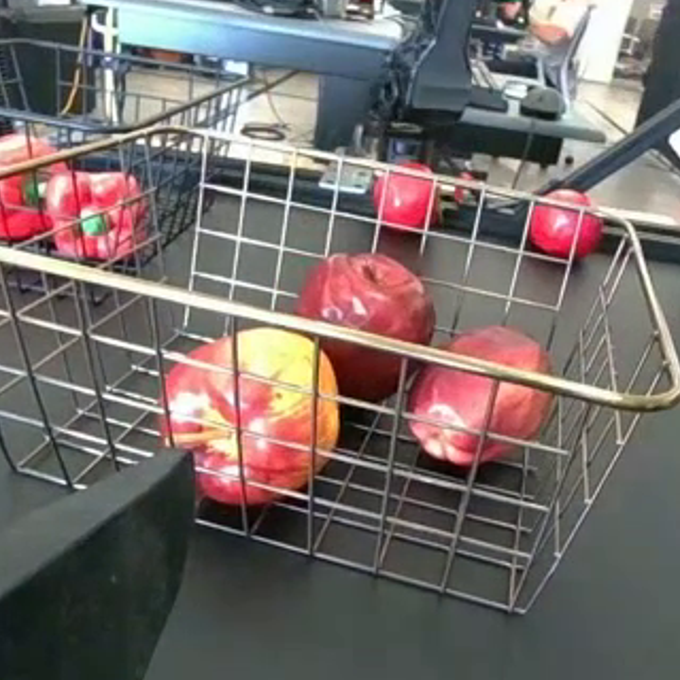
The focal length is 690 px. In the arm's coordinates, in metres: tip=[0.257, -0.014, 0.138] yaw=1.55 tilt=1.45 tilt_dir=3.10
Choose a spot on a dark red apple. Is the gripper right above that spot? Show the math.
Dark red apple: at (366, 294)
Spot straight below the gripper: below the picture
Error right in the picture ≈ -0.015 m
Error up in the picture ≈ 0.229 m
Picture right, in the arm's axes = (cos(yaw), sin(yaw)) = (cos(1.55), sin(1.55)) = (0.021, 1.000)
Picture up, in the arm's axes = (-sin(yaw), cos(yaw)) = (-1.000, 0.021)
Move = error right × picture right + error up × picture up = -0.015 × (0.021, 1.000) + 0.229 × (-1.000, 0.021) = (-0.229, -0.010) m
Target = tip + move = (0.257, -0.014) + (-0.229, -0.010) = (0.028, -0.024) m
Distance to move = √((-0.229)² + (-0.010)²) = 0.229 m
Lined up (within 0.02 m)? 0.229 ≥ 0.02, so no
